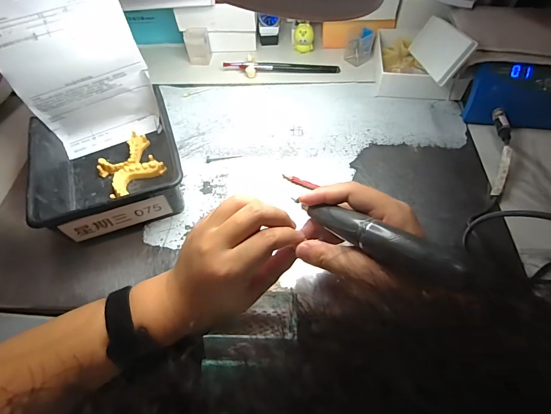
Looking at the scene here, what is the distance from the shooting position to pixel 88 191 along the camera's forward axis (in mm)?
438

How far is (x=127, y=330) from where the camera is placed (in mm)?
283

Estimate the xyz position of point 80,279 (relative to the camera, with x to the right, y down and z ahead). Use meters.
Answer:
(-0.218, 0.081, 0.376)

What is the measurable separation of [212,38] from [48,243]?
41.4 cm

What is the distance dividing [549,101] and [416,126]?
169 millimetres

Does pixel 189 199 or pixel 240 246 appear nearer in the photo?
pixel 240 246

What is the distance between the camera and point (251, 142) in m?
0.478

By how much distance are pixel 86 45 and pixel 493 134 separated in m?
0.528

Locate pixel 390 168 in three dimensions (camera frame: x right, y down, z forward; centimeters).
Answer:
(15.1, -5.1, 44.3)

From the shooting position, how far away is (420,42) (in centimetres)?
52.5

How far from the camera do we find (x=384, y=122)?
48.8 cm

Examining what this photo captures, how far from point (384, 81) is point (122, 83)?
363 mm

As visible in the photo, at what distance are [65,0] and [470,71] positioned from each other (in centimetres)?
50.2

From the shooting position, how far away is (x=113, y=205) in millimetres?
354

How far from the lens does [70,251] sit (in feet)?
1.294

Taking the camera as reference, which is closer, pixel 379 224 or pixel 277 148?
pixel 379 224

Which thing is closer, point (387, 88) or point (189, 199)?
point (189, 199)

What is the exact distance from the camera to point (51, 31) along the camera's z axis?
0.379 meters

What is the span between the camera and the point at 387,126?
48.3 cm

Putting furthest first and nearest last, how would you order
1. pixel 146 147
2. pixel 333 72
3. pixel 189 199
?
pixel 333 72 > pixel 146 147 > pixel 189 199

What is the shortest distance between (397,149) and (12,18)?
0.478 m

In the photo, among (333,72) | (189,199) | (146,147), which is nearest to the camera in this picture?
(189,199)

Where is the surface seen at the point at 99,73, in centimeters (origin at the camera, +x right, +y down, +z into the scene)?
(-21.6, -16.3, 41.3)
